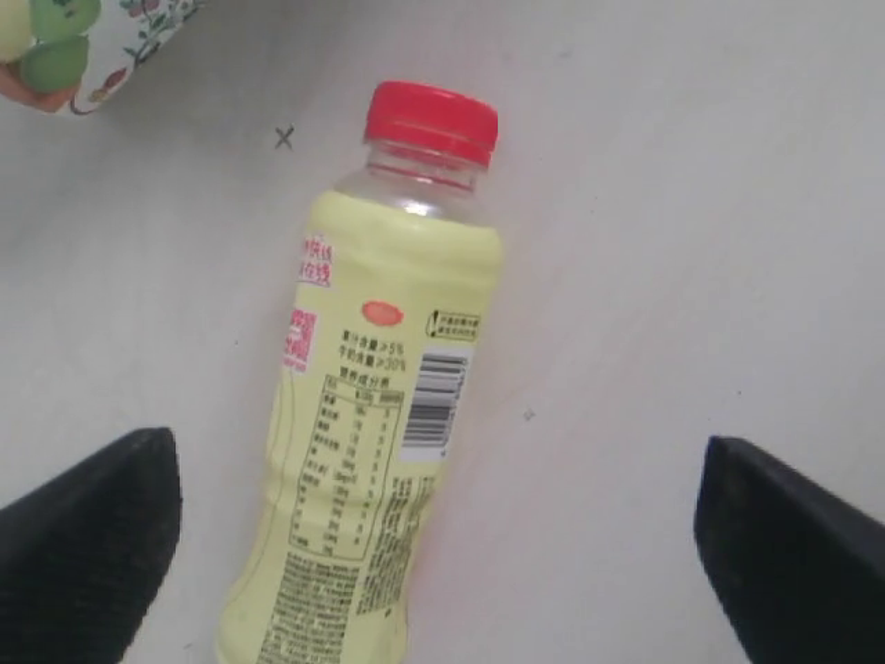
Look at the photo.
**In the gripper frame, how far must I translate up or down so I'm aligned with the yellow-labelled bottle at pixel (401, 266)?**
Up: 1.5cm

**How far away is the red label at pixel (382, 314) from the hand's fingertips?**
7.7cm

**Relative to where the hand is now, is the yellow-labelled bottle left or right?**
Left

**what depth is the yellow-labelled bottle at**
18.8cm

